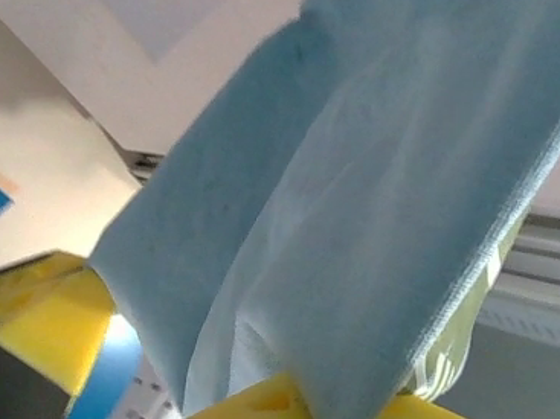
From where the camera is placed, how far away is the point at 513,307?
42.4 centimetres

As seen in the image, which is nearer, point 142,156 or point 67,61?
point 67,61

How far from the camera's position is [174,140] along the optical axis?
0.604m

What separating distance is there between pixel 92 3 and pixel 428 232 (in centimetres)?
45.3

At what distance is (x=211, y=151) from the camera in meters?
0.225

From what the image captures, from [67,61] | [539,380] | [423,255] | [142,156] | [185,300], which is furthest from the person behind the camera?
[142,156]

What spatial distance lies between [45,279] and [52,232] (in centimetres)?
57.6

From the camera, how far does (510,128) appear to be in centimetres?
8.3

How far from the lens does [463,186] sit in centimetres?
8.2

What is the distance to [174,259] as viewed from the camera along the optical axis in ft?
0.692

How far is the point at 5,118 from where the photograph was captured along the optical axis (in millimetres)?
717

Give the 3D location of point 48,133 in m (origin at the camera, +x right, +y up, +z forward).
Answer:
(-0.282, 0.094, 0.749)

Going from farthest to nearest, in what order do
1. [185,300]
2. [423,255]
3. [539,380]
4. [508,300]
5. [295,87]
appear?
[539,380], [508,300], [295,87], [185,300], [423,255]

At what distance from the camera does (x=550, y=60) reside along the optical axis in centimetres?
8.5

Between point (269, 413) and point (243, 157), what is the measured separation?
152 millimetres

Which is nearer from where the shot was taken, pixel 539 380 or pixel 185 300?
pixel 185 300

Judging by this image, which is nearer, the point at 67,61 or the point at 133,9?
the point at 133,9

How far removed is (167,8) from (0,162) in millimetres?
415

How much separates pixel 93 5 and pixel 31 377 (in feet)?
1.122

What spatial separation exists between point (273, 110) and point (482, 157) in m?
0.152

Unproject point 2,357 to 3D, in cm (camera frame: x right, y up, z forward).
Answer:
(-9.3, -4.9, 20.9)

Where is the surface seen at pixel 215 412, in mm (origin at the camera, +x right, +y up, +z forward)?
(-8, -26, 78)

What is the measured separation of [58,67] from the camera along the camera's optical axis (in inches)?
25.77
